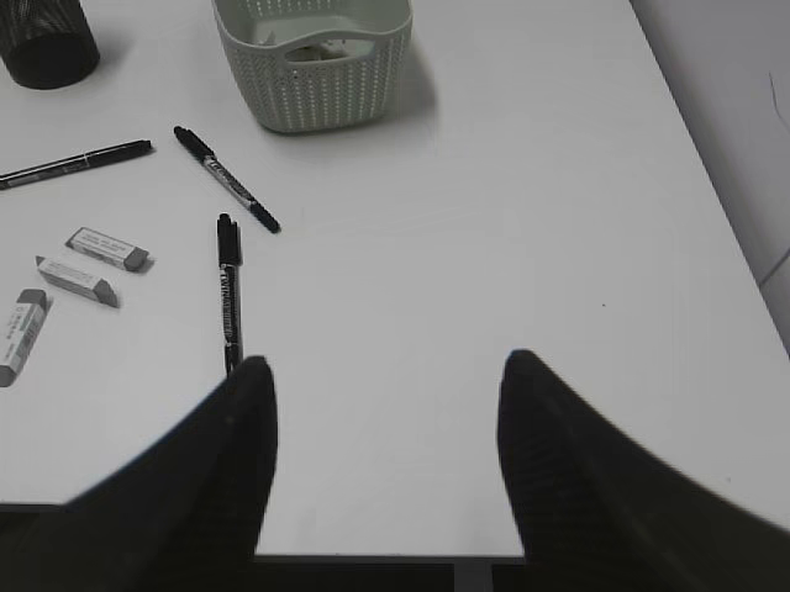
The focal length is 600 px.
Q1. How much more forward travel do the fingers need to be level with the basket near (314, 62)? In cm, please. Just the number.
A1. 37.9

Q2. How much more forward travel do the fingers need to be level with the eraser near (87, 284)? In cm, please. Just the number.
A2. 26.4

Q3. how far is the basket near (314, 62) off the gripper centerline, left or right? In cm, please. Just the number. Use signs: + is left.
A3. 5.0

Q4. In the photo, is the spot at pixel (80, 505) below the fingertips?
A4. yes

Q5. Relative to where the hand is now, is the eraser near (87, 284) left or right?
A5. left

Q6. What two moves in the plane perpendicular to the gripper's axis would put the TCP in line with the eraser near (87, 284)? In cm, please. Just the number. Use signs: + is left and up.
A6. [19.3, -9.8]

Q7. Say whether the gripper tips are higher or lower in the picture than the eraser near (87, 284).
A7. lower

